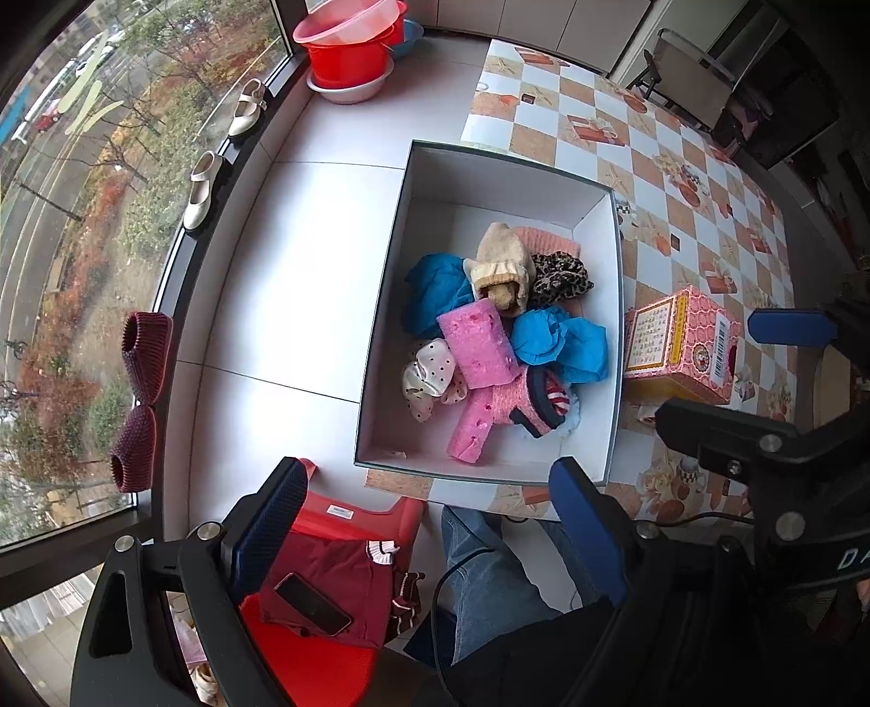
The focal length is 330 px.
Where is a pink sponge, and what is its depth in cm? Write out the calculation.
Location: (472, 330)
Edges: (463, 306), (495, 385)
Size in pixels = sqrt((495 - 463)^2 + (385 - 306)^2) = 85 px
Physical size ≈ 6.7 cm
Depth = focal length * physical size / size in pixels = 330 * 6.7 / 85 = 26.0 cm
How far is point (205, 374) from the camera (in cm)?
85.1
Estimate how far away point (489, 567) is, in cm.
43.0
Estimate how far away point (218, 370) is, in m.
0.853
